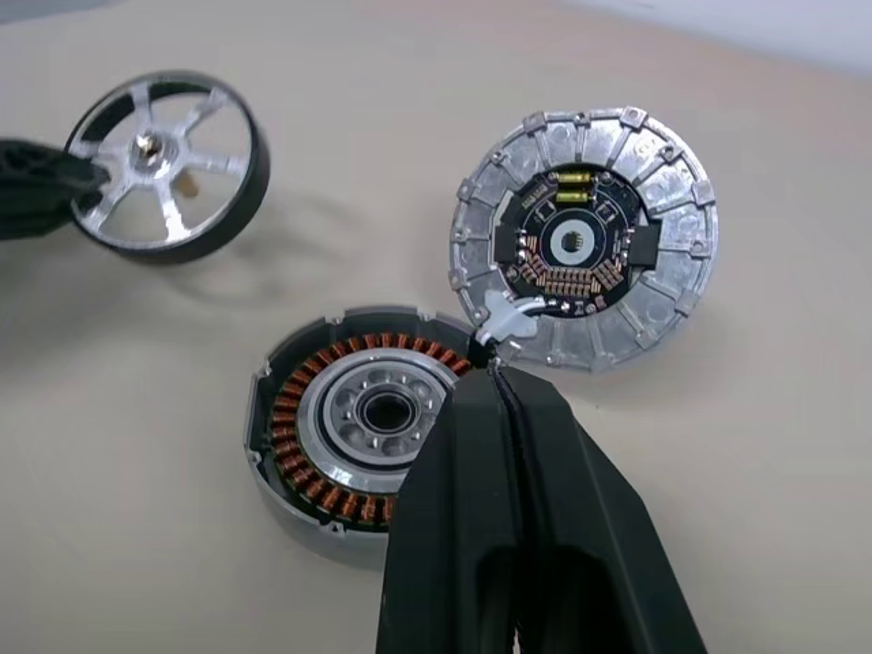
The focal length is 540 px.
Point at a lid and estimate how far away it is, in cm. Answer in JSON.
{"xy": [586, 224], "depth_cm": 19.1}
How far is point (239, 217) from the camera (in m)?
0.21
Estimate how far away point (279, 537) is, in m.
0.17
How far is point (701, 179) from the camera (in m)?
0.17
